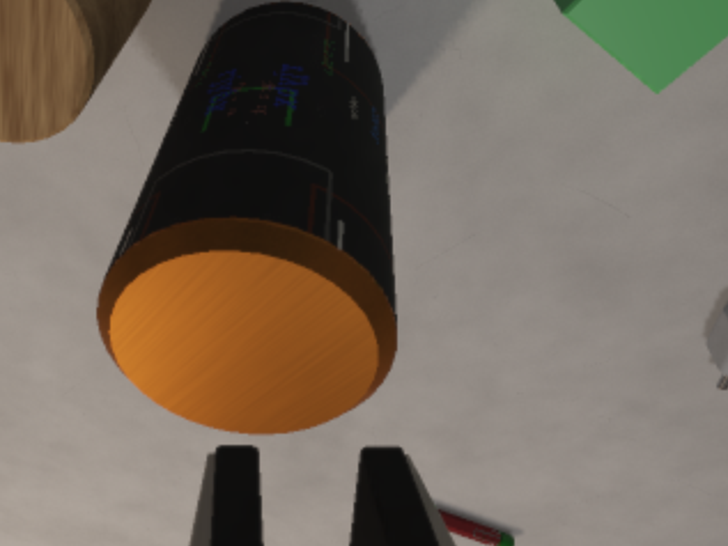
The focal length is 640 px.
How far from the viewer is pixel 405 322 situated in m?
0.301

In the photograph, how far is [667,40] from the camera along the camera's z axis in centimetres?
18.4

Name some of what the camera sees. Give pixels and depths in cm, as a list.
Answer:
- pencil [478, 531]: 41.2 cm
- can [262, 235]: 11.8 cm

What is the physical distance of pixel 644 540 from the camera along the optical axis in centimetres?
42.9

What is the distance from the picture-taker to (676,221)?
268 millimetres

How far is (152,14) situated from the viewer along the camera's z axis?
207mm

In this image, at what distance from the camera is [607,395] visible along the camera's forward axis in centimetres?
33.6

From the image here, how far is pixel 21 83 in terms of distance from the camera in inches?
5.72

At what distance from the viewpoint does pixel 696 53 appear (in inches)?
7.35
